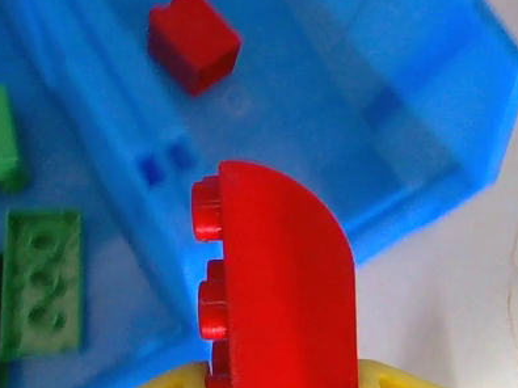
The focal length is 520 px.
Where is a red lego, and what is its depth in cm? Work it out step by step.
Pixel: (192, 41)
Opposite edges: (161, 7), (223, 76)
Span in the image = sqrt((223 - 161)^2 + (76 - 7)^2) = 93 px
Real span: about 4.8 cm
Distance from the camera = focal length * real span / span in the image = 520 * 4.8 / 93 = 26.8 cm
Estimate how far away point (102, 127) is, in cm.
16.4
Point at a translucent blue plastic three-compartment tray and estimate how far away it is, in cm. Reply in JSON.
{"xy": [375, 87], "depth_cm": 28.7}
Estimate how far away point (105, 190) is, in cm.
25.3
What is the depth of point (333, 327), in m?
0.078
